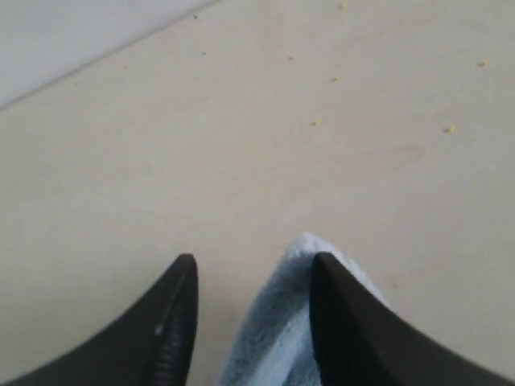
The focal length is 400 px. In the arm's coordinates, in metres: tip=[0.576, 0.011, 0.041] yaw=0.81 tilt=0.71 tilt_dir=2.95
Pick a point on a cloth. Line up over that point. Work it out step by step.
Cloth: pixel (283, 342)
Where the gripper would land: (304, 277)
Gap right in the image ≈ 0.005 m (measured in the arm's xy plane; from this camera angle, the point appears left of the landing spot)
Gap up in the image ≈ -0.019 m
Image right, in the arm's axes = (cos(yaw), sin(yaw)) = (cos(0.81), sin(0.81)) = (0.689, 0.724)
Image up, in the arm's axes = (-sin(yaw), cos(yaw)) = (-0.724, 0.689)
Move = gap right × image right + gap up × image up = 0.005 × (0.689, 0.724) + (-0.019) × (-0.724, 0.689) = (0.017, -0.009) m
Target = tip + move = (0.576, 0.011) + (0.017, -0.009) = (0.593, 0.002) m
Distance to move = √(0.017² + (-0.009)²) = 0.019 m
Lined up before the move (within 0.02 m)? 0.019 < 0.02, so yes
